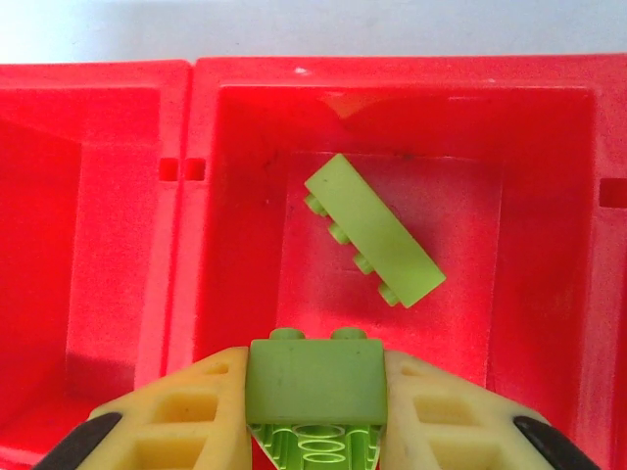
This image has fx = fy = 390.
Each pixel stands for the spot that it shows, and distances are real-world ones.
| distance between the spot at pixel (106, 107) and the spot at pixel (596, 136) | 16.3 cm |
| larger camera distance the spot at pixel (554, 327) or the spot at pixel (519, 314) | the spot at pixel (519, 314) |
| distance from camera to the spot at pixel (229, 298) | 13.6 cm |
